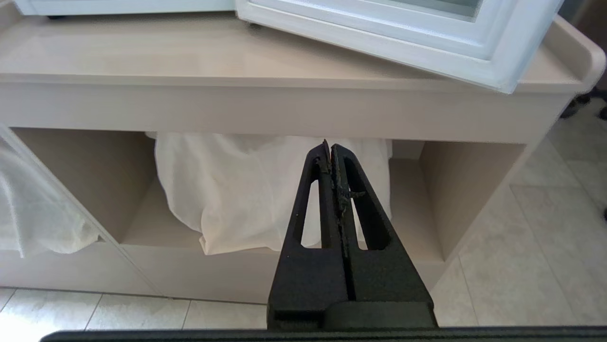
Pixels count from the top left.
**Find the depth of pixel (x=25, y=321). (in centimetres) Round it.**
Around 105cm.

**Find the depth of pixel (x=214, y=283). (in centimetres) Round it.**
Around 94cm.

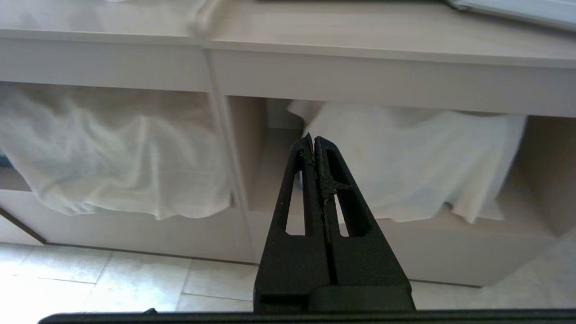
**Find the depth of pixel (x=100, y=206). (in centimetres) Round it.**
Around 83cm.

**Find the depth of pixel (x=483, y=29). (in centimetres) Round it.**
Around 46cm.

